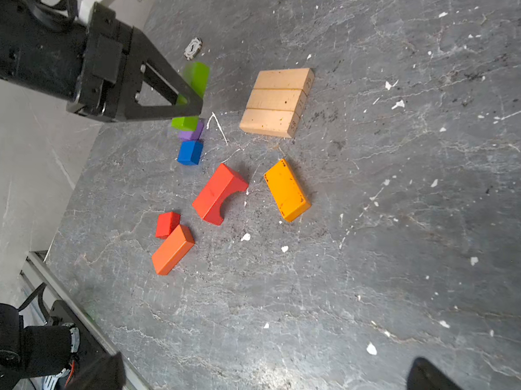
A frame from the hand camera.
Query: closer to the fingertips — the yellow-orange block at (287, 191) or the red arched block at (220, 193)?
Result: The yellow-orange block.
Query: The small red cube at (166, 223): which way does the yellow-orange block at (287, 191) have to move to get there, right or left?
Result: Left.
